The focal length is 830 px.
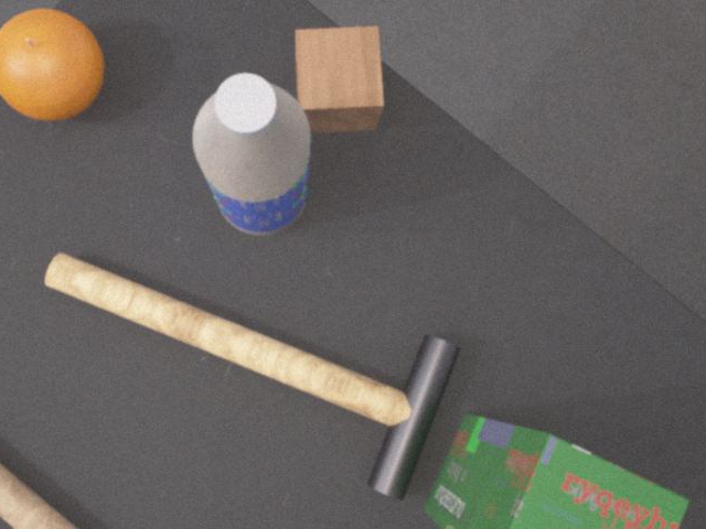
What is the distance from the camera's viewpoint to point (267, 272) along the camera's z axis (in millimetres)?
591

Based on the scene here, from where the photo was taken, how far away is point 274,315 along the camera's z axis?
0.588m

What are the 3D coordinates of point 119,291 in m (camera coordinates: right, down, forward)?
(-0.159, 0.018, 0.557)

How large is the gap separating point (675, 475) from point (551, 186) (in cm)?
84.4

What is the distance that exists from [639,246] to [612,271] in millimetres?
822

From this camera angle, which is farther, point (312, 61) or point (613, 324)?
point (613, 324)

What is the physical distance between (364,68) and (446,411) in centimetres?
24.5

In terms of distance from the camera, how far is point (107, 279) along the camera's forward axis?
0.560 meters

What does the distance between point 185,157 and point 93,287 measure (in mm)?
117

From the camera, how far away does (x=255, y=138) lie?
1.360 feet

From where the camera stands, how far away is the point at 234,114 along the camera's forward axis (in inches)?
15.84

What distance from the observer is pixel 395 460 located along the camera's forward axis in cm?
55.4

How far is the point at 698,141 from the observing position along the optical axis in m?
1.411

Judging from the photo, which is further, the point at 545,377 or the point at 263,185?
the point at 545,377

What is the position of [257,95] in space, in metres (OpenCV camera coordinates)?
(-0.047, -0.083, 0.404)

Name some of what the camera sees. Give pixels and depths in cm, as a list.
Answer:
- cube [340,78]: 55.6 cm
- bottle [254,153]: 43.1 cm
- hammer [285,364]: 55.8 cm

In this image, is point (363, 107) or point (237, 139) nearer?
point (237, 139)

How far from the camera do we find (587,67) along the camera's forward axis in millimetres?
1415
